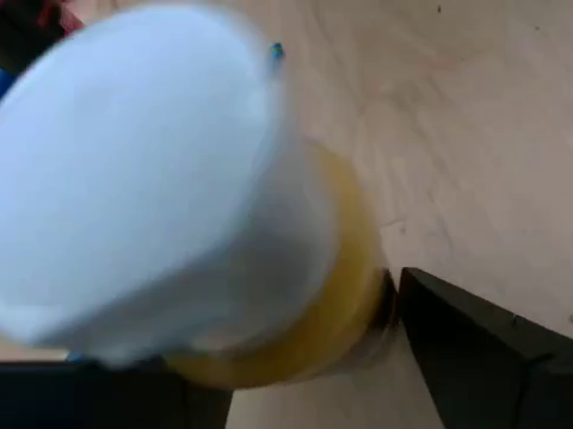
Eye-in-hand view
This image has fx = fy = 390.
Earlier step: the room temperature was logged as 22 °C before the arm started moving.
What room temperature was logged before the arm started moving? The room temperature was logged as 22 °C.
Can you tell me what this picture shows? A blurry close-up of a yellowish container with a large white cap, above a light wood-like surface with dark gripper parts at the bottom.
What's the camera depth reading for the spot at (518, 93)? Use a full sentence. The camera is separated from the spot at (518, 93) by 11.8 centimeters.
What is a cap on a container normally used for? It closes the container and keeps what's inside from spilling out.
What's the range from the camera to the spot at (430, 205)? Use a full sentence. In camera coordinates, the spot at (430, 205) has a depth of 11.7 centimeters.
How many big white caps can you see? Just one.
